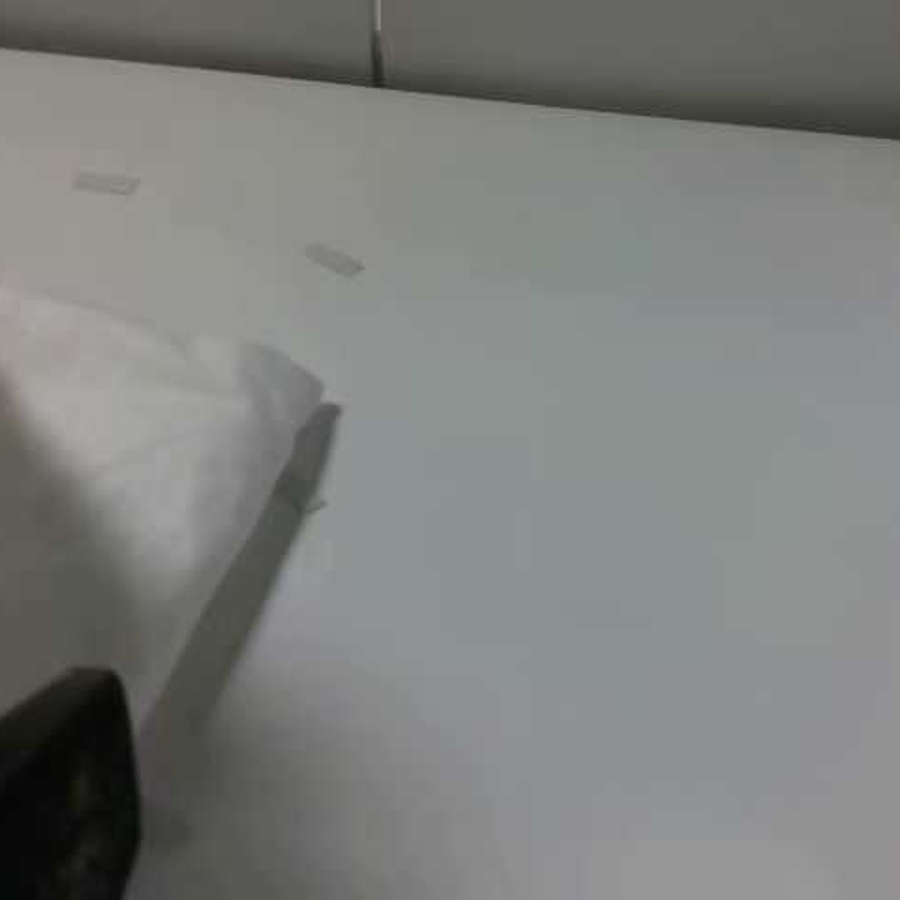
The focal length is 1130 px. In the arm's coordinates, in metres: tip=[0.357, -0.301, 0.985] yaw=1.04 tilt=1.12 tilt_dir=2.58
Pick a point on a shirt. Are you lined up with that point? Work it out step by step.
Shirt: at (83, 452)
Spot straight below the gripper: below the picture
Error right in the picture ≈ -0.156 m
Error up in the picture ≈ 0.228 m
Picture right, in the arm's axes = (cos(yaw), sin(yaw)) = (cos(1.04), sin(1.04)) = (0.506, 0.862)
Picture up, in the arm's axes = (-sin(yaw), cos(yaw)) = (-0.862, 0.506)
Move = error right × picture right + error up × picture up = -0.156 × (0.506, 0.862) + 0.228 × (-0.862, 0.506) = (-0.275, -0.019) m
Goal = tip + move = (0.357, -0.301) + (-0.275, -0.019) = (0.082, -0.320) m
Length of the move = √((-0.275)² + (-0.019)²) = 0.276 m
Lined up (within 0.02 m)? 0.276 ≥ 0.02, so no
